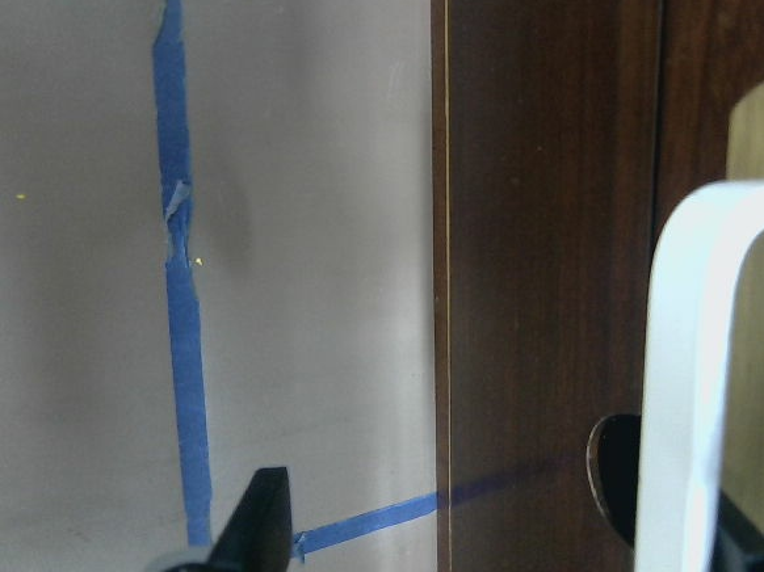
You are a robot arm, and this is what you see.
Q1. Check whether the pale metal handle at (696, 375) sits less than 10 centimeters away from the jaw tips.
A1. Yep.

